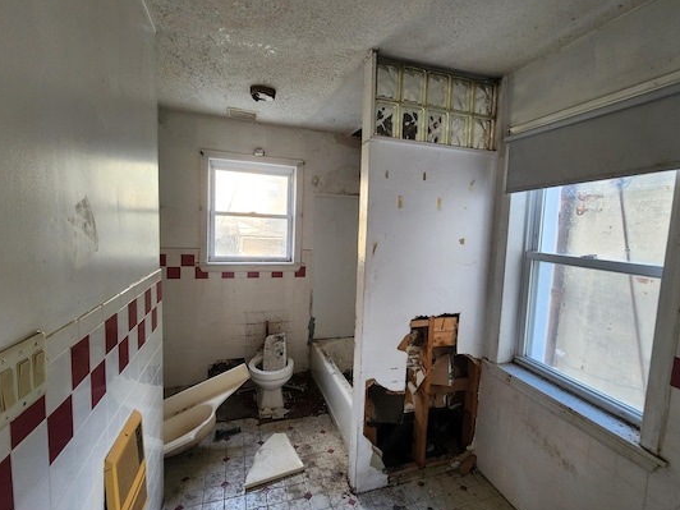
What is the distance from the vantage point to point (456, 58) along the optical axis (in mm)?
1552

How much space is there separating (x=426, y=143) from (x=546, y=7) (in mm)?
692

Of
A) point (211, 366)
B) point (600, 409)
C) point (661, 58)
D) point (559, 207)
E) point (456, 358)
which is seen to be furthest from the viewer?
point (211, 366)

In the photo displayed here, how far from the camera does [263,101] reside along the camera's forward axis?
224 cm

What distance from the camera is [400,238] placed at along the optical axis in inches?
65.7

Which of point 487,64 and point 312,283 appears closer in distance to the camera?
point 487,64

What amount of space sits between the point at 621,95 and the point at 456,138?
71cm

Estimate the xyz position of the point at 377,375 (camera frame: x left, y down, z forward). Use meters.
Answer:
(-0.21, 0.65, 1.72)

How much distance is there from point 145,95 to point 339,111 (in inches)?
56.5

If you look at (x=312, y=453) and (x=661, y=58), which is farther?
(x=312, y=453)

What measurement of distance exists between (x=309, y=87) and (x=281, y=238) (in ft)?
4.47

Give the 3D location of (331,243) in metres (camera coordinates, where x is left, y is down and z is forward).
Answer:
(0.07, -0.11, 3.02)

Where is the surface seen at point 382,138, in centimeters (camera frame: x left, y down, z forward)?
(-22, -59, 158)

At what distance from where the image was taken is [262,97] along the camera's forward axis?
6.74 ft

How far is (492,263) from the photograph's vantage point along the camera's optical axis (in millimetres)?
1804

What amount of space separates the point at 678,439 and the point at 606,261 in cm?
66

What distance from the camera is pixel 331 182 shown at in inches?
115

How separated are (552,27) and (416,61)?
61 centimetres

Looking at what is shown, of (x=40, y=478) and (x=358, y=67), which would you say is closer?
(x=40, y=478)

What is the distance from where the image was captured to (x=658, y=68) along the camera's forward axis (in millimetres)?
1059

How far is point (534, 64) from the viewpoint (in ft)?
5.01

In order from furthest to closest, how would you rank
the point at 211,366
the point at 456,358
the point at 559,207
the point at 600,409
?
the point at 211,366
the point at 456,358
the point at 559,207
the point at 600,409

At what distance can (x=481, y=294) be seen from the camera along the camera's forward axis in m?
1.82
